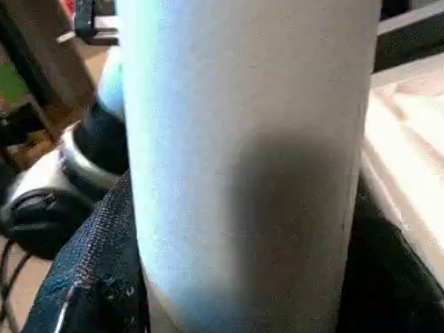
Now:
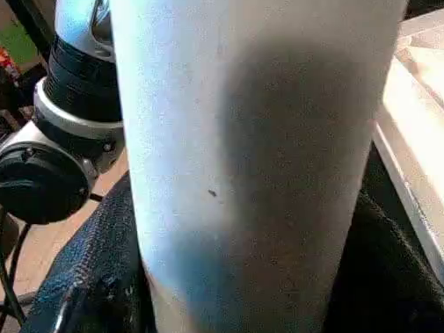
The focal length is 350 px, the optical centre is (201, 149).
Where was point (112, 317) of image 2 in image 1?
on the gripper
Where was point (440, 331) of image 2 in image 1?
on the gripper
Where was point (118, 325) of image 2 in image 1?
on the gripper
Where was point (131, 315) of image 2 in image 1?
on the gripper
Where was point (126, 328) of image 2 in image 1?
on the gripper
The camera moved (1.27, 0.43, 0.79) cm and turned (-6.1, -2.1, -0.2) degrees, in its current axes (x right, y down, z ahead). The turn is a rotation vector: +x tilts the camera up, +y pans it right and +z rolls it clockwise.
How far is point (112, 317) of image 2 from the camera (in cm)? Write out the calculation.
Match in image 1: it moves with the camera, so can't triangulate
Depth ≈ 6.2 cm
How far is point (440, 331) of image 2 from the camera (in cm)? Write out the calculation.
Match in image 1: it moves with the camera, so can't triangulate
Depth ≈ 5.6 cm
